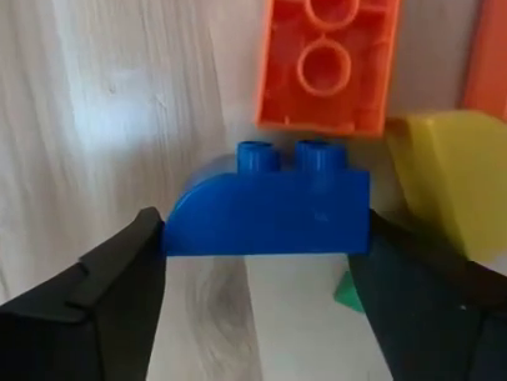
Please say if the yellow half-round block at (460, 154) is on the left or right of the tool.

right

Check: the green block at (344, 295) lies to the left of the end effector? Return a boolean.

false

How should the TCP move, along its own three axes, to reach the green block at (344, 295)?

2.9 cm to the right, 2.7 cm down, 0.7 cm forward

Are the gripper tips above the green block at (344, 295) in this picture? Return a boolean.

true

